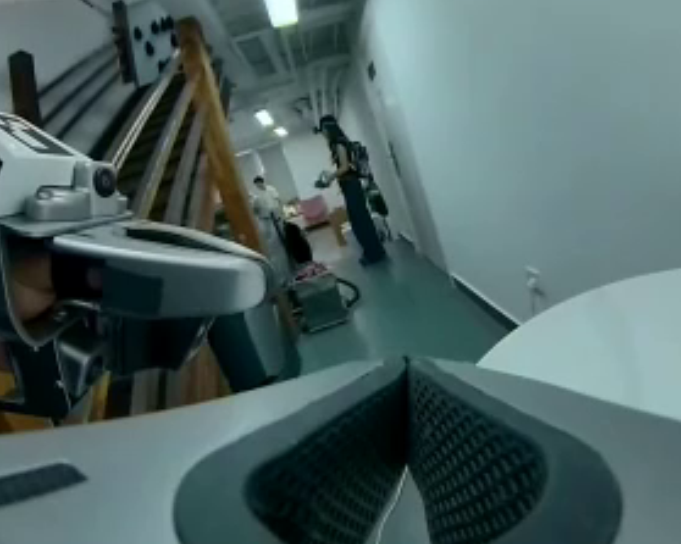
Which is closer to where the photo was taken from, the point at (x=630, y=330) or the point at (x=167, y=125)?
The point at (x=630, y=330)
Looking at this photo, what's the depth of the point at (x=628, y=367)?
Approx. 0.35 metres
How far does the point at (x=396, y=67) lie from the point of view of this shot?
Approx. 2.13 metres
